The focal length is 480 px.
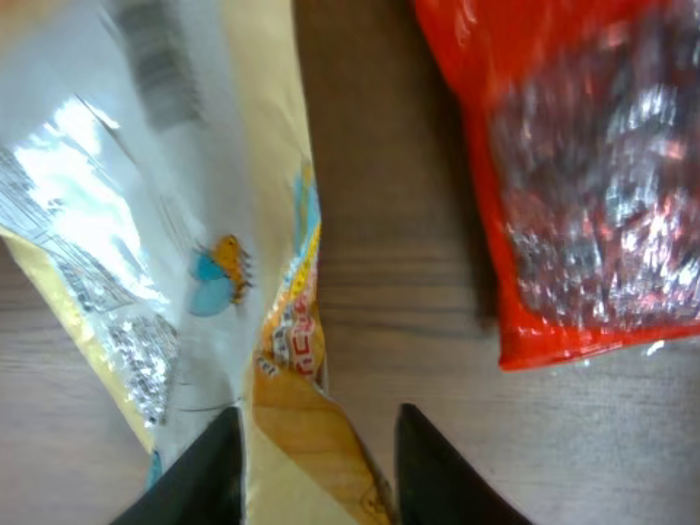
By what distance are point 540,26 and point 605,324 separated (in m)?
0.077

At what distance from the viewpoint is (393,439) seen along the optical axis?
0.626ft

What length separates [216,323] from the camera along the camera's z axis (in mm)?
94

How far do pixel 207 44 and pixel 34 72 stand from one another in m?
0.045

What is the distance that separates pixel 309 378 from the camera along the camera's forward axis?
153 mm

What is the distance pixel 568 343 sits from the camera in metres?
0.134

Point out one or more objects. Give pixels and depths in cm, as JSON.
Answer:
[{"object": "yellow snack packet", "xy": [118, 191], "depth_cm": 11.3}]

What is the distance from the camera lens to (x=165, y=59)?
0.295ft

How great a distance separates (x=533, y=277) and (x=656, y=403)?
9.0 centimetres

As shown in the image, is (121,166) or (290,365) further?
(290,365)

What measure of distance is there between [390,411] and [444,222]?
8.0cm

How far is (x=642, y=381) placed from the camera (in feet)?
0.550

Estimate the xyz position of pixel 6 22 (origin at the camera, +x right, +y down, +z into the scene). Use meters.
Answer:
(-0.077, -0.054, 0.101)

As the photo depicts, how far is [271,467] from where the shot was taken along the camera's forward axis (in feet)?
0.396

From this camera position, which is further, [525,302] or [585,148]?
[525,302]

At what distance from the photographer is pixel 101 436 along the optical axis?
205 millimetres

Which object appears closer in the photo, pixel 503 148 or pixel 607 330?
pixel 503 148

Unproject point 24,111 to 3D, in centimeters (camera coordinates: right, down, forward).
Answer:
(-7.7, -3.6, 10.7)
